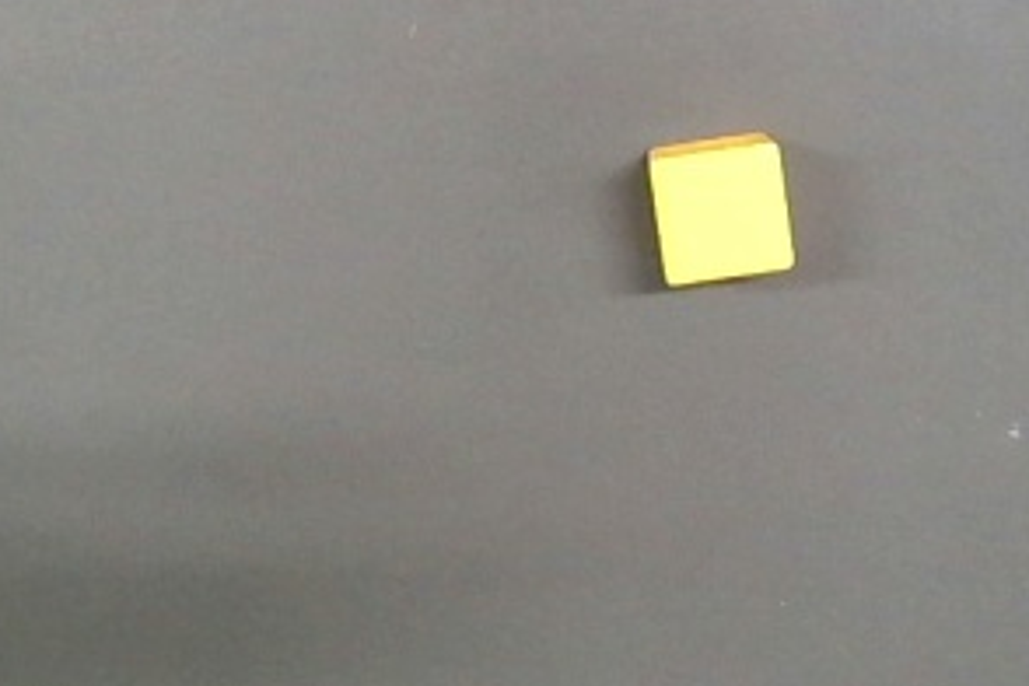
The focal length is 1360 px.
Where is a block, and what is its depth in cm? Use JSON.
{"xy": [719, 211], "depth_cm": 52.5}
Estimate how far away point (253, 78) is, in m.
0.577
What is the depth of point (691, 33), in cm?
56.4
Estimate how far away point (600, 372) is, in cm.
58.9
